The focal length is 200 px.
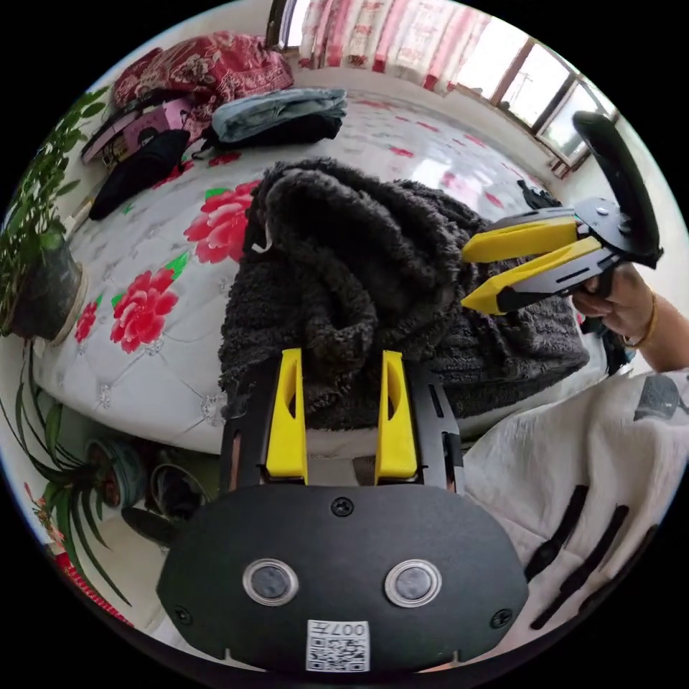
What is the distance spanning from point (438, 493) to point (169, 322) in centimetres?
27.2

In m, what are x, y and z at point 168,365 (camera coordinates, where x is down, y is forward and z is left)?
(0.016, 0.161, 0.187)

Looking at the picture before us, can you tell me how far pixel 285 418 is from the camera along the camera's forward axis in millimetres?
78

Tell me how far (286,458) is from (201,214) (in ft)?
1.174

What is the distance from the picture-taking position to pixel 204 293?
19.1 cm

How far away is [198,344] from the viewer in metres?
0.175

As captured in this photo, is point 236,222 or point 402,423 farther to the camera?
point 236,222

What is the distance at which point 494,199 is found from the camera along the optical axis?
1.334 ft

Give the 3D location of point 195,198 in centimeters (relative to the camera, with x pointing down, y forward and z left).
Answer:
(-26.2, 22.7, 26.2)

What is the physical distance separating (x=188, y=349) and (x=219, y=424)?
0.275 feet

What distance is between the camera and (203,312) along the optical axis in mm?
185

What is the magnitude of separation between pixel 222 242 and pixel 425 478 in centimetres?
30.6

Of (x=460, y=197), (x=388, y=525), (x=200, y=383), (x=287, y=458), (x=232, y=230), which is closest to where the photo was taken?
(x=388, y=525)

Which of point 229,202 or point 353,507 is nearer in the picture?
point 353,507

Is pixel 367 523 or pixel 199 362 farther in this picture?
pixel 199 362

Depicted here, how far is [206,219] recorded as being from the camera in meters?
0.219

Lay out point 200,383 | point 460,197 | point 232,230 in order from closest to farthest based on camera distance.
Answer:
point 200,383
point 232,230
point 460,197

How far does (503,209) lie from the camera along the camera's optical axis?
0.396 metres

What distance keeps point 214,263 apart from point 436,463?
0.928 ft

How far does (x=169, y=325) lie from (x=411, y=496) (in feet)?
0.861

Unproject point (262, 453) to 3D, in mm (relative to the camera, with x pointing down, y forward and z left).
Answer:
(37, 64, 31)

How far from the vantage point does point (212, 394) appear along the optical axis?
0.164m

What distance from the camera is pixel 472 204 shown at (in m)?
0.354
